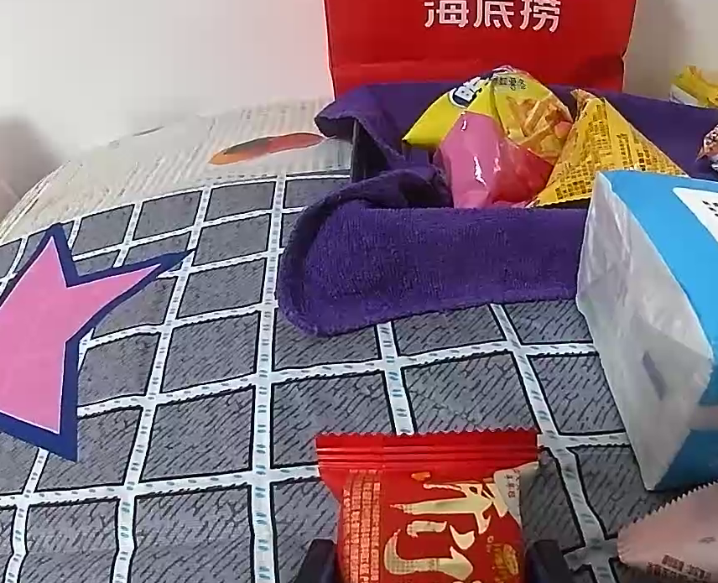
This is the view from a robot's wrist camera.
**Is it the surface at [452, 20] or the surface at [549, 450] that's closer to the camera?**
The surface at [549, 450] is closer.

**whether the surface at [519, 157] is farther from the viewer than the surface at [463, 56]**
nope

**Camera distance of the surface at [194, 174]? No need to be exact.**
34 cm.

**Give the depth of the surface at [304, 369] relative to the camera. No need to be exact.**
Somewhere near 17 cm.

**How far away does the surface at [243, 105] sit from the point where this was shot? No need to be exact.**
It's about 46 cm away.

